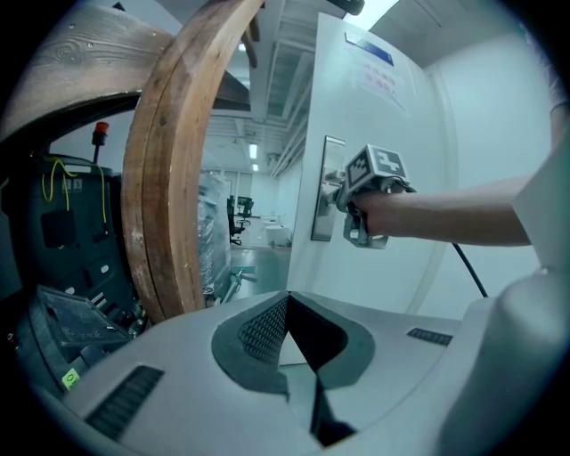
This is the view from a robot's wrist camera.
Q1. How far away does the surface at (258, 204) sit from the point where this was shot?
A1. 3510 millimeters

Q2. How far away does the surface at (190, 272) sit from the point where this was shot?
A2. 330 millimeters

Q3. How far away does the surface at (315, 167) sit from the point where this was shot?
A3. 360 millimeters

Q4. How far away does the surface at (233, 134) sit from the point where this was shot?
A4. 2612 millimeters

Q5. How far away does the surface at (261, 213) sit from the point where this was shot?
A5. 3553 millimeters

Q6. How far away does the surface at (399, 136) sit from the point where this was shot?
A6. 373 millimeters

